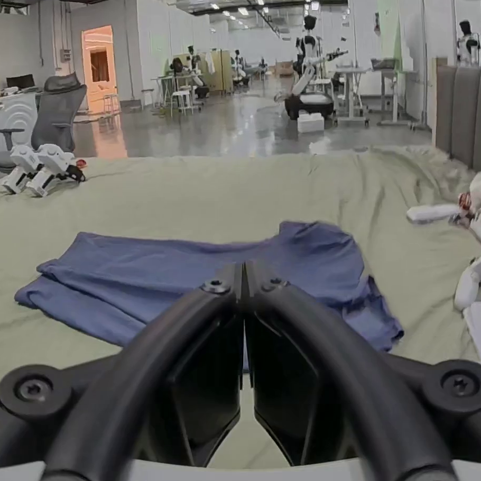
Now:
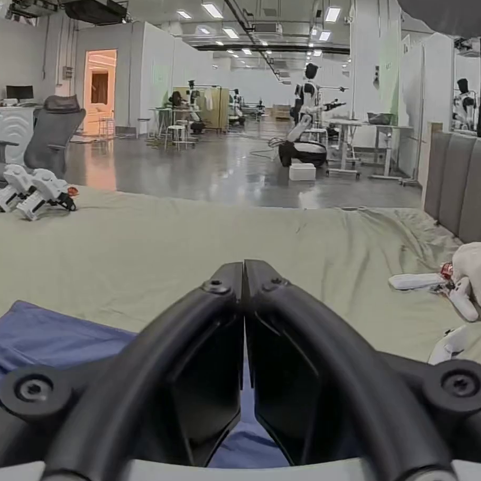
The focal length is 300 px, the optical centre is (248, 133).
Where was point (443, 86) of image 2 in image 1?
[445, 29]
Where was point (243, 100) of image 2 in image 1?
[245, 61]
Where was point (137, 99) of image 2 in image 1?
[138, 71]
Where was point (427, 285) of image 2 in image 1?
[446, 216]
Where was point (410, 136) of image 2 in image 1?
[416, 80]
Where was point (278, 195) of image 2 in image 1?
[288, 148]
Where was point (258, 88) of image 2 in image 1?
[258, 47]
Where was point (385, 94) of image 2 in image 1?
[387, 40]
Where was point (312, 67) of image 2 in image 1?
[311, 18]
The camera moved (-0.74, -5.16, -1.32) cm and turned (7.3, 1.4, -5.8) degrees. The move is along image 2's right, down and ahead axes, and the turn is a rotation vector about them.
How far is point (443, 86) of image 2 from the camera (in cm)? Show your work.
In image 1: (445, 29)
Lens distortion: too large to triangulate
Depth ≈ 252.7 cm
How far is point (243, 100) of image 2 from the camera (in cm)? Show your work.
In image 1: (245, 61)
Lens distortion: small
Without the rotation = (245, 61) rotated by (-7.3, -1.4, 5.8) degrees = (243, 100)
Disparity in x = 243 − 243 = 0 px, too small to triangulate
Depth ≈ 765.7 cm
